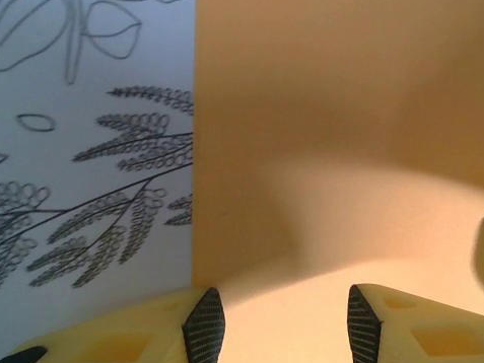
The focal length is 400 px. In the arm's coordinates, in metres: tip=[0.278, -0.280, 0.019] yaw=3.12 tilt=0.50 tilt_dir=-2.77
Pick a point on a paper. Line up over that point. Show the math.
Paper: at (72, 5)
Where the gripper would land: (271, 288)
Error right in the image ≈ -0.036 m
Error up in the image ≈ 0.066 m
Image right, in the arm's axes = (cos(yaw), sin(yaw)) = (cos(3.12), sin(3.12)) = (-1.000, 0.022)
Image up, in the arm's axes = (-sin(yaw), cos(yaw)) = (-0.022, -1.000)
Move = error right × image right + error up × image up = -0.036 × (-1.000, 0.022) + 0.066 × (-0.022, -1.000) = (0.035, -0.067) m
Target = tip + move = (0.278, -0.280) + (0.035, -0.067) = (0.313, -0.347) m
Length of the move = √(0.035² + (-0.067)²) = 0.076 m
Already lined up (within 0.02 m)? 0.076 ≥ 0.02, so no
